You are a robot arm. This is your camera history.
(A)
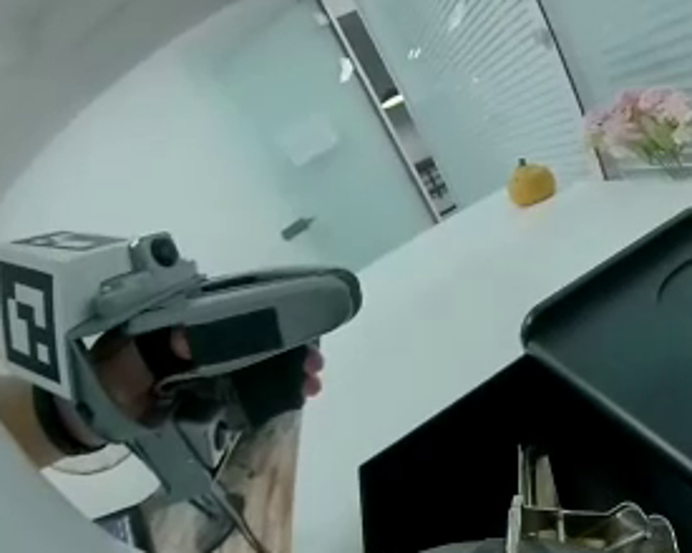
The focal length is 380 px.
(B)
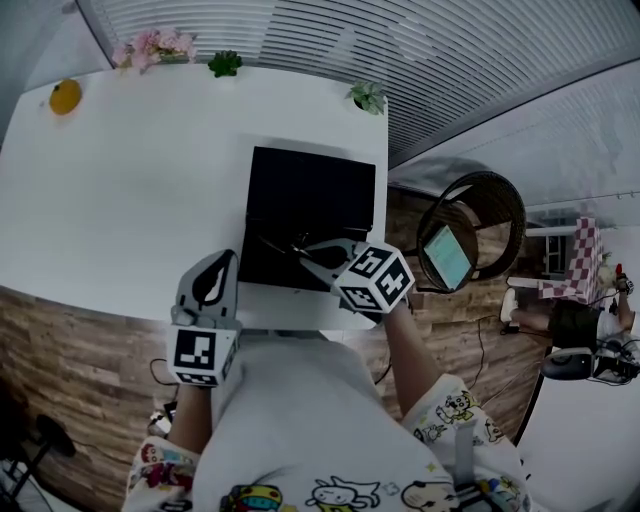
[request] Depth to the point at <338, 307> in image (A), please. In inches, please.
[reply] 7.2
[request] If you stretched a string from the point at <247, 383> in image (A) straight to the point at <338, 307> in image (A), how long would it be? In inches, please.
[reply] 3.2
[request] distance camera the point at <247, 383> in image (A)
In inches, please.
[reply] 8.8
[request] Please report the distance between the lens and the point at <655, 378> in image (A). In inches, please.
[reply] 4.0
